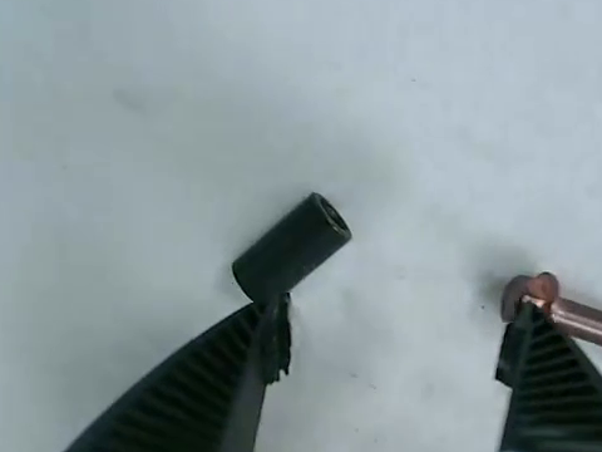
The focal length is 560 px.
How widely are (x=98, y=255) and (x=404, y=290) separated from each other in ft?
0.33

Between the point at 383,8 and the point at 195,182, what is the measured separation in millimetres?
77

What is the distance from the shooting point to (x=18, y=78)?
0.19 m

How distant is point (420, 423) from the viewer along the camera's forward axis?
7.03 inches

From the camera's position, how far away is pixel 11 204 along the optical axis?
194 millimetres

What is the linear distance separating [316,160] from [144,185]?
5.6 centimetres

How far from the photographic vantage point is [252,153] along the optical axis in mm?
174

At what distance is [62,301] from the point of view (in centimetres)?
19.7

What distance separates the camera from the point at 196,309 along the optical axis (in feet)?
0.61

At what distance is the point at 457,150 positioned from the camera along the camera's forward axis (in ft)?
0.53

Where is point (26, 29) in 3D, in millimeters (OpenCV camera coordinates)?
(-86, -62, 182)

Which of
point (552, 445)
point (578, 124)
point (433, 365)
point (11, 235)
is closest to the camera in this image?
point (552, 445)

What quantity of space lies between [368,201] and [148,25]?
8.5cm

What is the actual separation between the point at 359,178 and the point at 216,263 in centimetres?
5.4

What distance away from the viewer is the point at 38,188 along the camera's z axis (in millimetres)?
191

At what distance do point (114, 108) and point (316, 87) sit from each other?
6.5 centimetres

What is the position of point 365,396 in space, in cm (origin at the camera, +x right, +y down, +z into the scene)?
(2.1, 5.4, 18.1)

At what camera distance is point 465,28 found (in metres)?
0.16

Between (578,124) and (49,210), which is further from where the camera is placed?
(49,210)

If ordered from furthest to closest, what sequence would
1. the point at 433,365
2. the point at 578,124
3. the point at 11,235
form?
the point at 11,235, the point at 433,365, the point at 578,124

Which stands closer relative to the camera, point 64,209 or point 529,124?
point 529,124

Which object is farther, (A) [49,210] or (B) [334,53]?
(A) [49,210]

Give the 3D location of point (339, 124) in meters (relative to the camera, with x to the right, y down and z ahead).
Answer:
(0.011, -0.030, 0.167)
